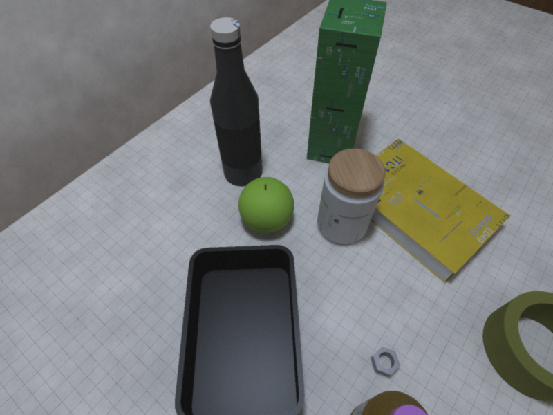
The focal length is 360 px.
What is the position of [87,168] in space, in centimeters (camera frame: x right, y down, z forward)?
(-36.3, -7.5, 68.7)

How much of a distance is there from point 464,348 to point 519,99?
1.603ft

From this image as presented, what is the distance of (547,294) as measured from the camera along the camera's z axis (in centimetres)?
39.4

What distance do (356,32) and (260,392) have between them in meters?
0.400

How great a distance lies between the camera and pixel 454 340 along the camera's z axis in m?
0.412

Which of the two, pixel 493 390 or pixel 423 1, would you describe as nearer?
pixel 493 390

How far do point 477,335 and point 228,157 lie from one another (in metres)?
0.378

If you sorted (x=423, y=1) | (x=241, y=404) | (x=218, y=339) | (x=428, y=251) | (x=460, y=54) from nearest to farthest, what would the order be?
(x=241, y=404)
(x=218, y=339)
(x=428, y=251)
(x=460, y=54)
(x=423, y=1)

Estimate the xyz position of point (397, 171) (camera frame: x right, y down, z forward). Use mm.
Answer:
(175, -52, 516)

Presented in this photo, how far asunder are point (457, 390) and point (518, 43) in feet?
2.367

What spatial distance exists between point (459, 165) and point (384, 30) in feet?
1.277

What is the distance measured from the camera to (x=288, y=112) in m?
0.632

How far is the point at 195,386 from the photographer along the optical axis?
38.4 cm

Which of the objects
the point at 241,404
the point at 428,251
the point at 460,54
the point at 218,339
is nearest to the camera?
the point at 241,404

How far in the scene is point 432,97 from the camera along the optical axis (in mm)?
654

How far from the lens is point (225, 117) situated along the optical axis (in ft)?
1.407

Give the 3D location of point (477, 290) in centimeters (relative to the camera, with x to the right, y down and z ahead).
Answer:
(25.1, 10.3, 44.7)

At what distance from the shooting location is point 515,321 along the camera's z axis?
0.377m

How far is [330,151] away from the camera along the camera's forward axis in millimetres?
542

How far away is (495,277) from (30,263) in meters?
0.604

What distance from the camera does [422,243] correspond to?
1.473ft

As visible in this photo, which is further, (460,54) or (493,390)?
(460,54)

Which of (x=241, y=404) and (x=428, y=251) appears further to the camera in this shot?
(x=428, y=251)
